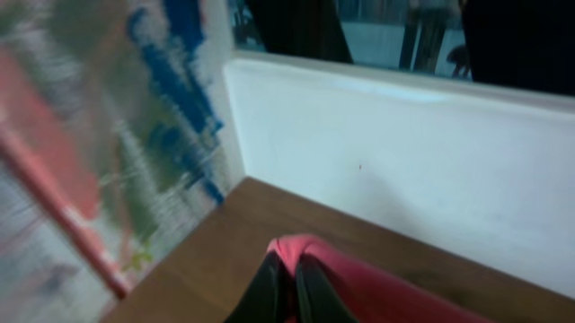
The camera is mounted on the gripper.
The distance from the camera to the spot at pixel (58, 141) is 45.0 centimetres.
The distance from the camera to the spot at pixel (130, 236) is 61.6 centimetres.
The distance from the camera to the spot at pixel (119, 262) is 61.0 centimetres.
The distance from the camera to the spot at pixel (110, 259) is 58.9 centimetres.
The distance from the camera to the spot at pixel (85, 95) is 46.5 centimetres.
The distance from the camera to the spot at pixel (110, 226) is 57.0 centimetres.
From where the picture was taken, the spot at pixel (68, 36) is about 42.2 centimetres away.
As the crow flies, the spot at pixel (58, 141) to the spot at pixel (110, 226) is 20.0 centimetres.
